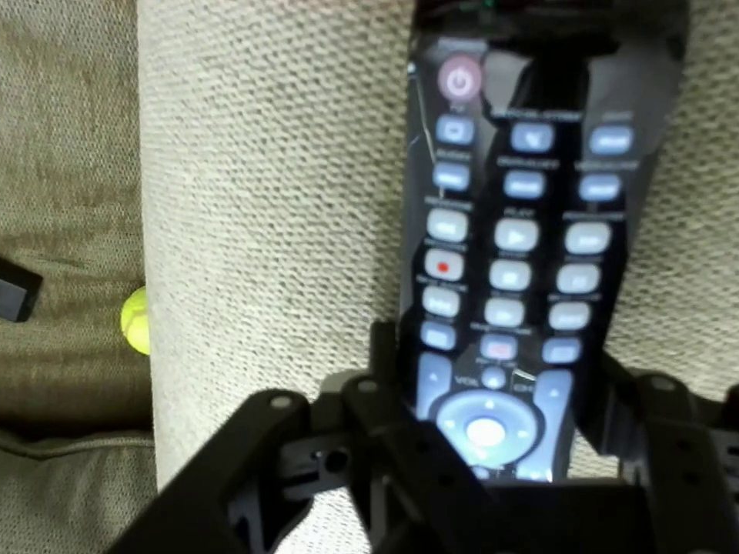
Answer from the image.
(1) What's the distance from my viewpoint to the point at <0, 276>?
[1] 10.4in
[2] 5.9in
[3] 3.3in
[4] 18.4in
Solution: [4] 18.4in
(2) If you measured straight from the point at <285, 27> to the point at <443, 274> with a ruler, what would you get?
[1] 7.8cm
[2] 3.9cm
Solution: [1] 7.8cm
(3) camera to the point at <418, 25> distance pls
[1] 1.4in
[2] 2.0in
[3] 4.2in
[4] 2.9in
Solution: [3] 4.2in
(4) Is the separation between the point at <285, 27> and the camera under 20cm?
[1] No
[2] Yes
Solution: [2] Yes
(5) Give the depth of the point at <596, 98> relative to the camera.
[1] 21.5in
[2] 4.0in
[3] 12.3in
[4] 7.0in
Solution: [2] 4.0in
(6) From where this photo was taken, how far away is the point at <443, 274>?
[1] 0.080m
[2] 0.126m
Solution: [2] 0.126m
